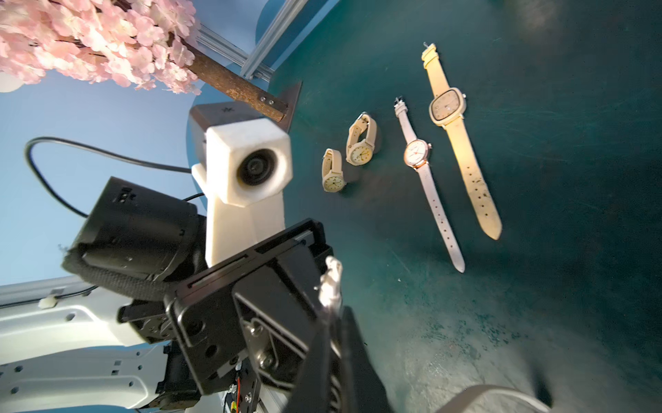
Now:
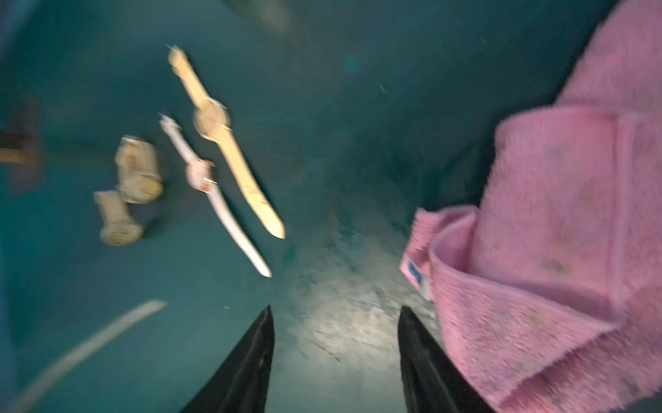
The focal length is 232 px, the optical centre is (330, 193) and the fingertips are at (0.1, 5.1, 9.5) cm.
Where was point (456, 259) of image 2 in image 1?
out of view
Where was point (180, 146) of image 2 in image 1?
[405, 127]
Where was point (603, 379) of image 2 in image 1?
out of view
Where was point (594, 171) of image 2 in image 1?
out of view
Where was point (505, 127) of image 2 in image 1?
out of view
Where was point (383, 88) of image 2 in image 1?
out of view
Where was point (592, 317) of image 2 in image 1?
out of view
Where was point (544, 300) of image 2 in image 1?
out of view
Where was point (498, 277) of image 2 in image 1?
out of view
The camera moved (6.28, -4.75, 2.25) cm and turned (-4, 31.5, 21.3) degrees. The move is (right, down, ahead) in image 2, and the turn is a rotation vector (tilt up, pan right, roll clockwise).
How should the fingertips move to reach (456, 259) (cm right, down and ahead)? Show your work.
Match in image 1: out of view, so can't triangulate
Depth ~ 14.1 cm
Right of the camera ~ 7.6 cm
Down from the camera ~ 3.7 cm
From the fingertips = (right, down, depth) - fingertips = (7.6, 3.7, 14.1) - (0.1, 5.1, 9.5) = (7.5, -1.4, 4.6) cm
If I closed now, would that point be between the fingertips? no
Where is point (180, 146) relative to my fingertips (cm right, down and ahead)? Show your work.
Match in image 1: (405, 127)
Lens distortion: small
With the camera's turn undone = (405, 127) rotated by (4, -31.5, -21.3) degrees = (243, 109)
Disparity in x = 243 - 180 = 63 px
Pixels from centre = 243 - 330 = -87 px
Depth = (focal length * move right - pixels from centre * move ahead) / disparity = (232 * 6.28 - (-87) * 2.25) / 63 = (1456.96 - (-195.75)) / 63 = 1652.71 / 63 = 26.2 cm
Right of the camera ~ -17.0 cm
Down from the camera ~ -5.0 cm
From the fingertips = (right, down, depth) - fingertips = (-17.0, -5.0, 26.2) - (0.1, 5.1, 9.5) = (-17.1, -10.1, 16.7) cm
If I closed now, would that point be between the fingertips? no
